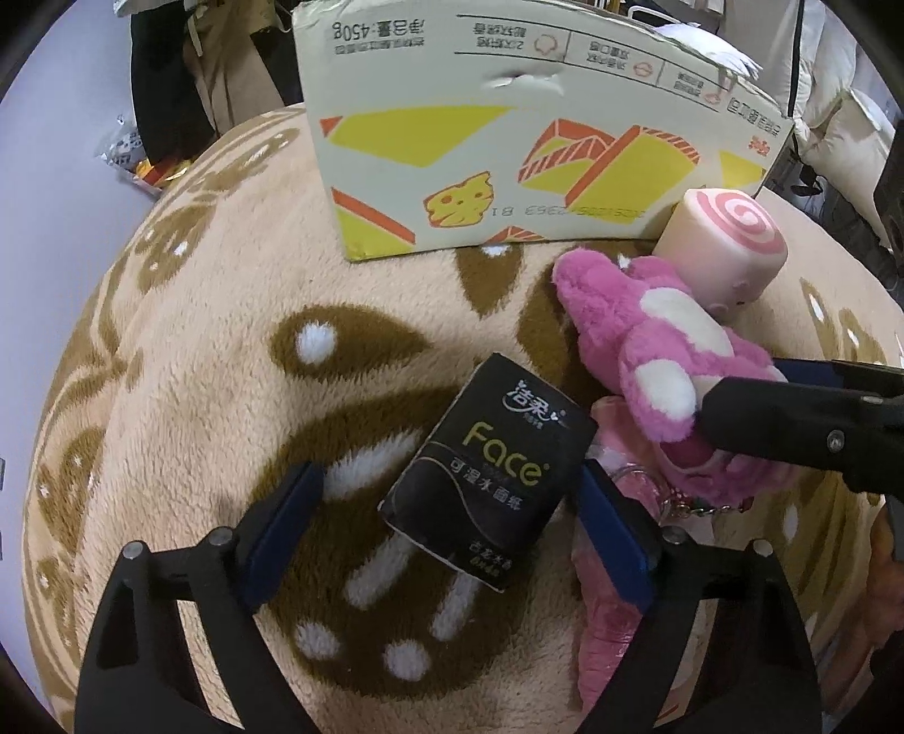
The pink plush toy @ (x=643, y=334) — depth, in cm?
8.8 centimetres
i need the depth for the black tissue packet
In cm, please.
9.8 centimetres
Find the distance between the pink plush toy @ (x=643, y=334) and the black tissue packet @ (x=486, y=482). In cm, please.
6.2 centimetres
